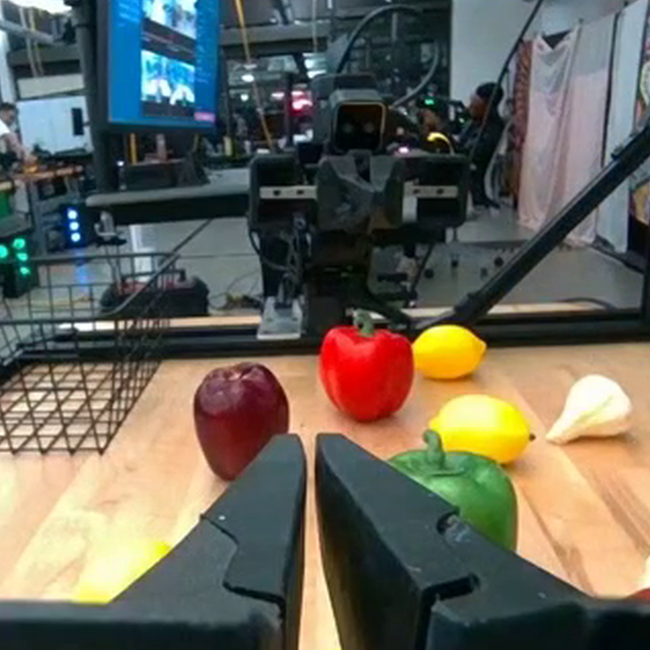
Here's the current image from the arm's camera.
### What's the depth of the red pepper in this frame? Tell me briefly.
The red pepper is at a depth of 54.7 centimetres.

### Edge to edge, how wide is the red pepper? Tell me briefly.
The width of the red pepper is 8.3 centimetres.

### Estimate depth: the lemon at column 481, row 426. Tell me briefly.
In this image, the depth of the lemon at column 481, row 426 is roughly 47.2 centimetres.

